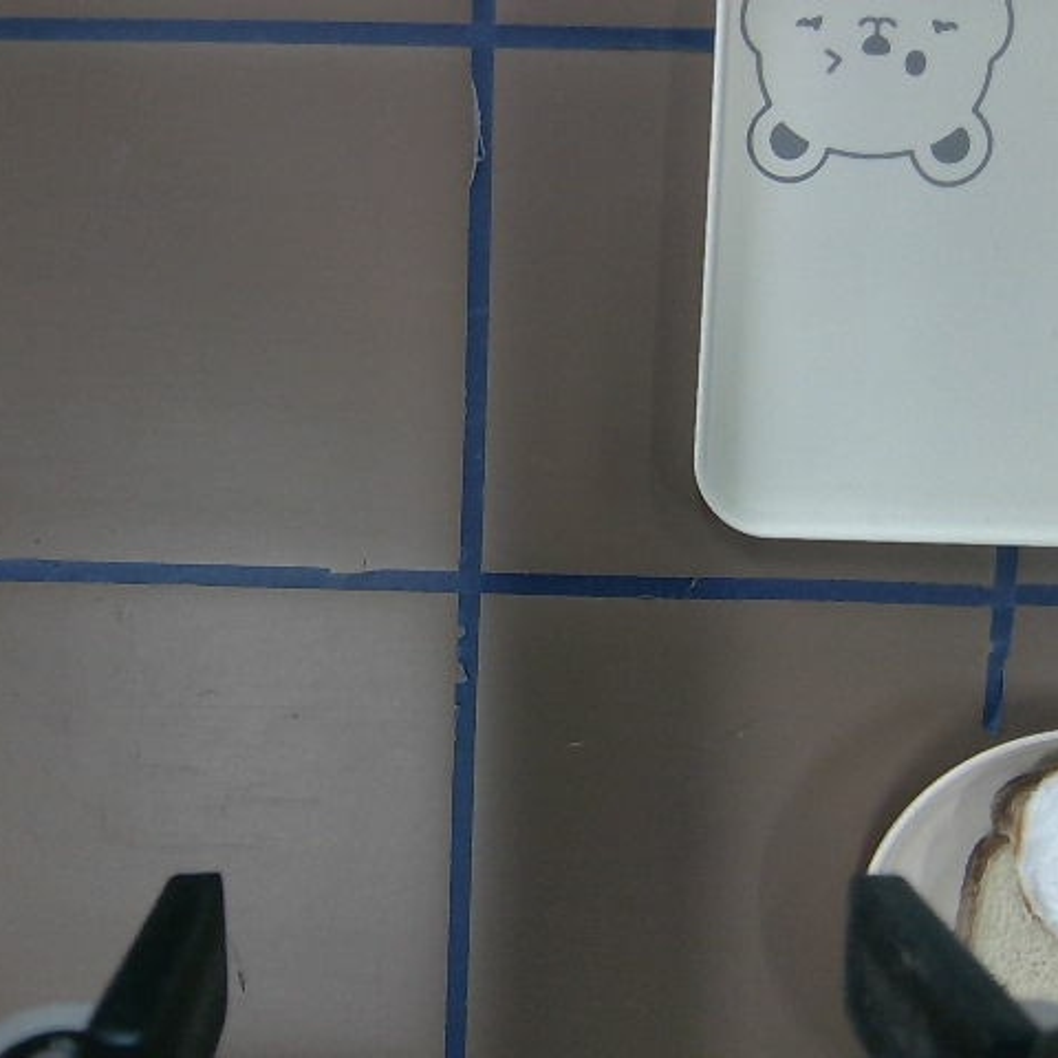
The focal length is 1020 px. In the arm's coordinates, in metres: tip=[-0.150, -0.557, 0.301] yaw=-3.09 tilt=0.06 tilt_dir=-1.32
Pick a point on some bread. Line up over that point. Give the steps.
Bread: at (1039, 968)
Spot straight below the gripper: (490, 623)
Gap right in the picture ~ 0.253 m
Gap up in the picture ~ -0.166 m
Picture right, in the arm's axes = (cos(yaw), sin(yaw)) = (cos(-3.09), sin(-3.09)) = (-0.999, -0.052)
Picture up, in the arm's axes = (-sin(yaw), cos(yaw)) = (0.052, -0.999)
Move = gap right * picture right + gap up * picture up = 0.253 * (-0.999, -0.052) + (-0.166) * (0.052, -0.999) = (-0.261, 0.153) m
New position = tip + move = (-0.150, -0.557) + (-0.261, 0.153) = (-0.411, -0.404) m
Distance to move = sqrt((-0.261)**2 + 0.153**2) = 0.303 m
Lined up already (within 0.02 m)? 0.303 >= 0.02, so no
